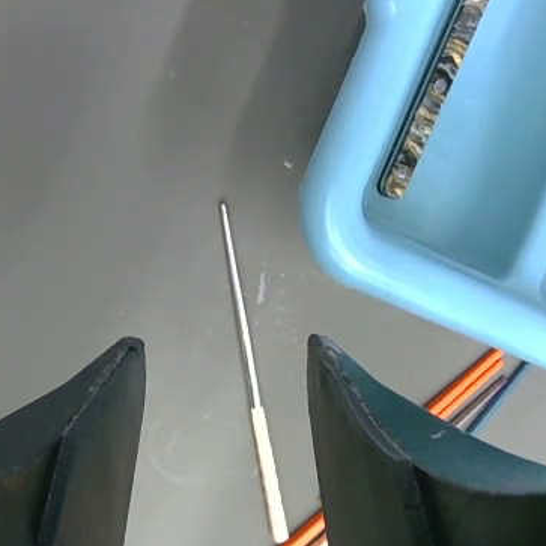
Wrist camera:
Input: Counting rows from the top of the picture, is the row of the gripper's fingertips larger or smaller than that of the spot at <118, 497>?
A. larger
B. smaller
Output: B.
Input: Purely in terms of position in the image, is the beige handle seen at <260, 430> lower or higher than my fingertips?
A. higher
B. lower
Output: B.
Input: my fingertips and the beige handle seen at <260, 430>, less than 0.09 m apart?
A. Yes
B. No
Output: B.
